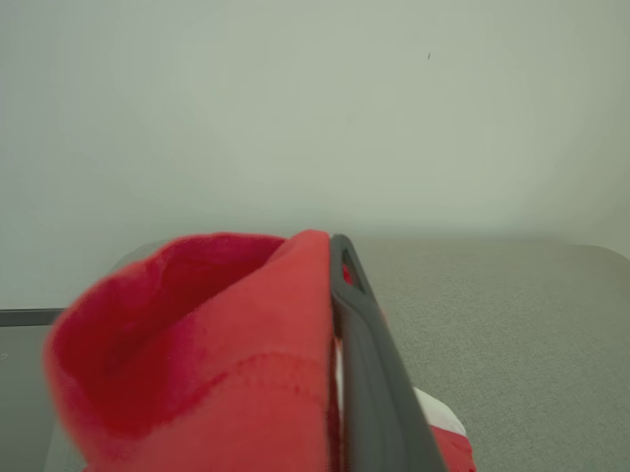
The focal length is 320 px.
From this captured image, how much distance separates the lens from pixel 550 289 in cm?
47.8

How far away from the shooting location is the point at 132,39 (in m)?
0.32

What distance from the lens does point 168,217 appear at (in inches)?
18.99

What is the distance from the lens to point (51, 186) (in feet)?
1.36

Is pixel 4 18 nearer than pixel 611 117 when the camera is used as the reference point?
Yes

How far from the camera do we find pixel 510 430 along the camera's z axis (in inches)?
11.77

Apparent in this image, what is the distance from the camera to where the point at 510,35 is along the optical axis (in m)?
0.36

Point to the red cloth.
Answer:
(207, 354)

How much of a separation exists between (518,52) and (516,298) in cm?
31.2

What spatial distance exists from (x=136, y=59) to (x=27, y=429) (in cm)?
51.3

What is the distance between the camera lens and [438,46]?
0.36m

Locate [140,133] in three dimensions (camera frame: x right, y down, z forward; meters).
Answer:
(-0.208, -0.122, 0.384)

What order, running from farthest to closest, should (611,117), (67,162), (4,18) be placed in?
(611,117), (67,162), (4,18)

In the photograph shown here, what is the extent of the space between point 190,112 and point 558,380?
0.51 m

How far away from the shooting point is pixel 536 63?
397 mm

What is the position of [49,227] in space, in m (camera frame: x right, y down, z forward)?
(-0.385, -0.013, 0.462)

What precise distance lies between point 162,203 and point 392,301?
33.9 cm
